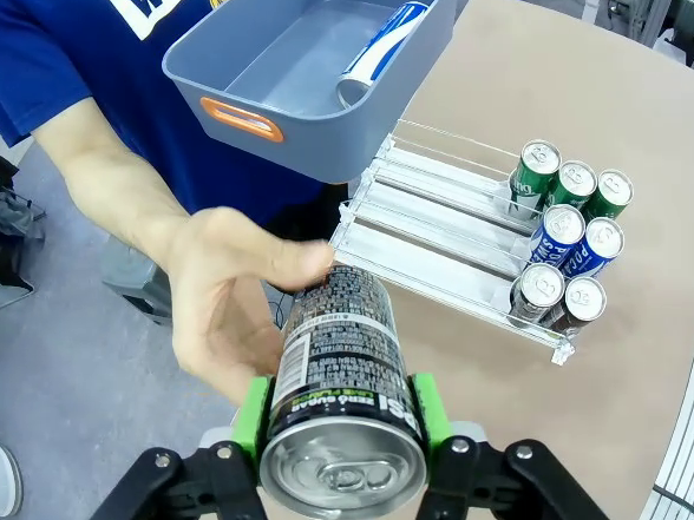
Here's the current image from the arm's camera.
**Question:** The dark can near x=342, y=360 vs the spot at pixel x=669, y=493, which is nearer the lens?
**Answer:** dark can near x=342, y=360

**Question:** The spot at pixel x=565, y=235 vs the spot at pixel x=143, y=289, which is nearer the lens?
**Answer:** spot at pixel x=565, y=235

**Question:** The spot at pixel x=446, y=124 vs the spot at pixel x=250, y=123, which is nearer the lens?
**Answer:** spot at pixel x=250, y=123

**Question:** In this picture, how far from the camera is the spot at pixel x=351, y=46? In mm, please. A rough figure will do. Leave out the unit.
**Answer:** 424

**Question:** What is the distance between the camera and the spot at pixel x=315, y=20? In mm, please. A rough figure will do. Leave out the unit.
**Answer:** 451

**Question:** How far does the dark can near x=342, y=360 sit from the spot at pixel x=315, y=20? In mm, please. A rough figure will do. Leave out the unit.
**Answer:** 455

